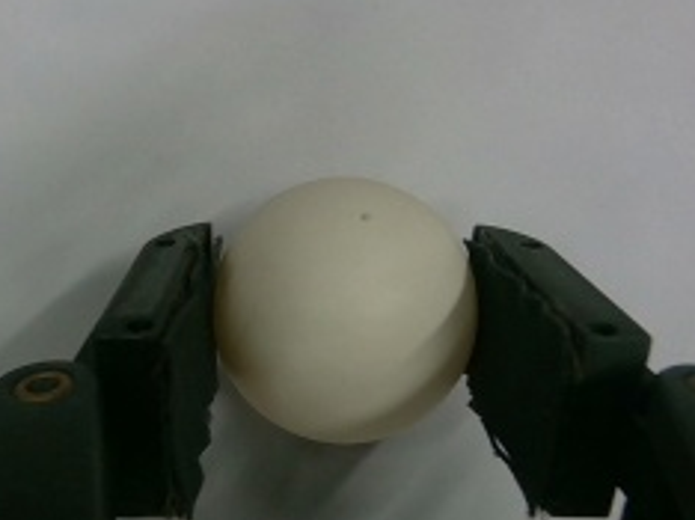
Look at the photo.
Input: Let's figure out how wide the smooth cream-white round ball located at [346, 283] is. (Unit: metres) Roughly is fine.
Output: roughly 0.03 metres
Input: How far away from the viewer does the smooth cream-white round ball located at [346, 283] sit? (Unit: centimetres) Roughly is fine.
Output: Approximately 7 centimetres.
